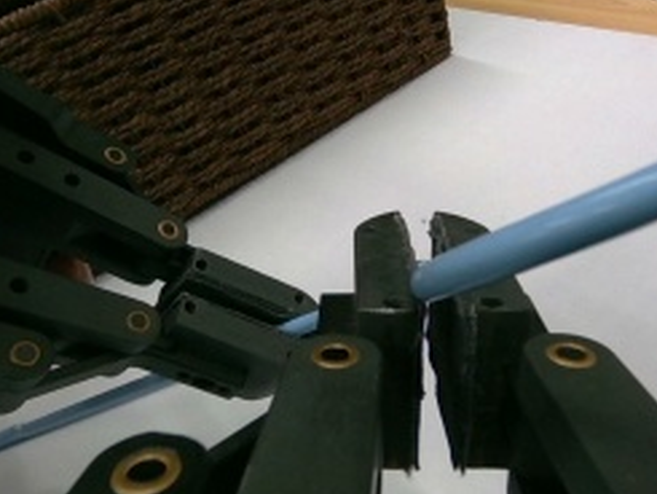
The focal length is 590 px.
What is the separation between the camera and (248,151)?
0.32 meters

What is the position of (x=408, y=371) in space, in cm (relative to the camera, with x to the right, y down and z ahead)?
(1.1, 1.7, 7.9)

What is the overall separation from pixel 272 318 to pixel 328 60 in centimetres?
22.0

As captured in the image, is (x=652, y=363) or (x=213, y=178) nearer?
(x=652, y=363)

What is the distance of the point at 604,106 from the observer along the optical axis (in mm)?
284

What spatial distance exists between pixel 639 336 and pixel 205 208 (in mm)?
223

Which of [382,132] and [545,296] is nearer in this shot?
[545,296]

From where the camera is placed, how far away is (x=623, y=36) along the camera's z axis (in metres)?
0.33

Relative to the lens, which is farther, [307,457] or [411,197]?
[411,197]

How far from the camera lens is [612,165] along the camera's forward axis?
250 millimetres

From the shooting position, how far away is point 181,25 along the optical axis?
0.28m

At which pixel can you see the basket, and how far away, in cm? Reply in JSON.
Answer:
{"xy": [256, 28], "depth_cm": 29.5}

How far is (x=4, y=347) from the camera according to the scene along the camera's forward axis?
10.7 centimetres

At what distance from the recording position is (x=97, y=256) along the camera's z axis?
0.14m

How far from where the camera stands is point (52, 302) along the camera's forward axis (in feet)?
0.37

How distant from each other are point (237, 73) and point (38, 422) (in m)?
0.18

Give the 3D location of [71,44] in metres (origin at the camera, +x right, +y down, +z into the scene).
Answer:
(-0.110, -0.087, 0.254)

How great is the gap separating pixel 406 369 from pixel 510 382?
0.55 inches
